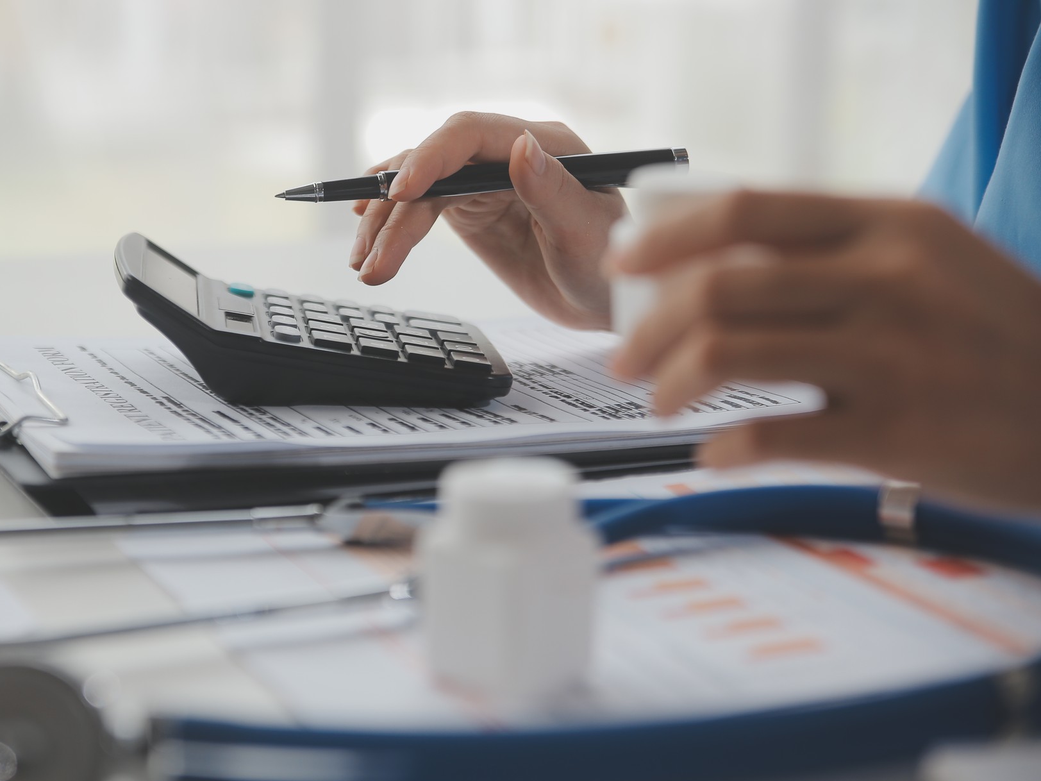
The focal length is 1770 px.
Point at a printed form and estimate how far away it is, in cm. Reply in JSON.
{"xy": [202, 425], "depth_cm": 55.8}
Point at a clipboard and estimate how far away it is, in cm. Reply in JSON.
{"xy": [226, 483], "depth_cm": 52.8}
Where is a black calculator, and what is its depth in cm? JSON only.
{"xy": [306, 341], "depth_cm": 58.8}
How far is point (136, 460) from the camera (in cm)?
52.2
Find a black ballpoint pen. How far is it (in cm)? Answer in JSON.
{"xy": [495, 177], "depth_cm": 69.3}
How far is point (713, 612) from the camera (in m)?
0.45
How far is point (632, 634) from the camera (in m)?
0.44
